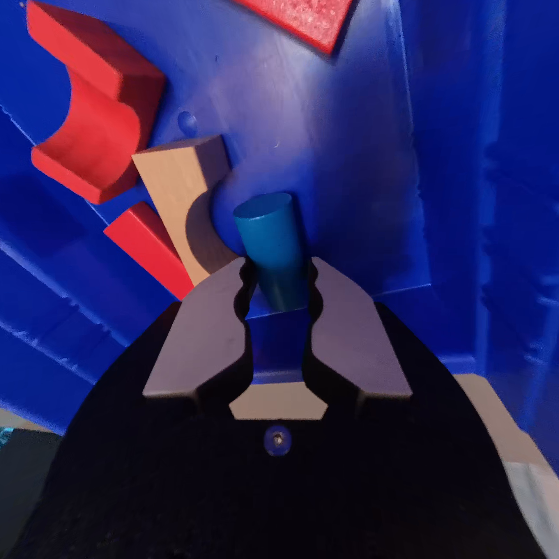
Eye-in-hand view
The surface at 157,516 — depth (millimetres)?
Approx. 40 mm
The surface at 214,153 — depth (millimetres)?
Approx. 105 mm
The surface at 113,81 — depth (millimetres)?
Approx. 81 mm
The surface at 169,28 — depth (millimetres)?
Approx. 93 mm
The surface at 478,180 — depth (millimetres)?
Approx. 65 mm
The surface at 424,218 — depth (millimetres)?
Approx. 118 mm
